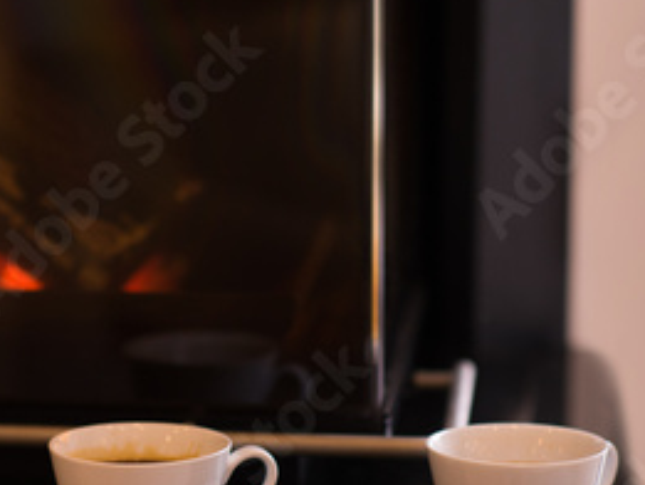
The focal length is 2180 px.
Q1. Could you tell me how far apart the cup rim seen at (142, 424) and the metal trim seen at (30, 434) really are? Use centimetres. Answer in JSON.
A1. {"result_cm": 12.8}

Q2. What's the end-to-end length of the cup rim seen at (142, 424)? Use centimetres. Answer in JSON.
A2. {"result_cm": 8.9}

Q3. Looking at this photo, what's the depth of the cup rim seen at (142, 424)? Use centimetres. Answer in JSON.
A3. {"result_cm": 107.9}

Q4. Could you estimate how far the metal trim seen at (30, 434) is from the camera? Use centimetres. Answer in JSON.
A4. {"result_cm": 119.0}

